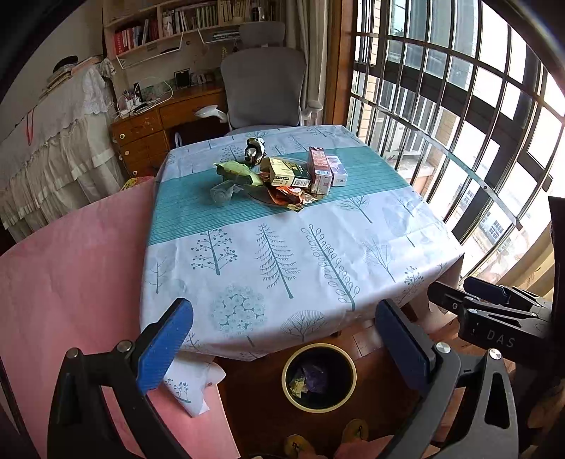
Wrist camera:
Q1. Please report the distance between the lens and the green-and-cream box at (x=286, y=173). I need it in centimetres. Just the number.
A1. 42.4

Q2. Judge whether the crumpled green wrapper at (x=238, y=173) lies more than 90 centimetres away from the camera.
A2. no

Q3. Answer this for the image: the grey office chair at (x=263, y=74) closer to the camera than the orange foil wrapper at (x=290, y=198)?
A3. no

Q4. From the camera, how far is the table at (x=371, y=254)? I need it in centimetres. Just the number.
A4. 37.0

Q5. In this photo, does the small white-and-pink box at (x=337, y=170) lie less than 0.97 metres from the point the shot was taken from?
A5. yes

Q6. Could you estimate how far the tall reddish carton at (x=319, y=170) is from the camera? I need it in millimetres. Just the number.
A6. 449

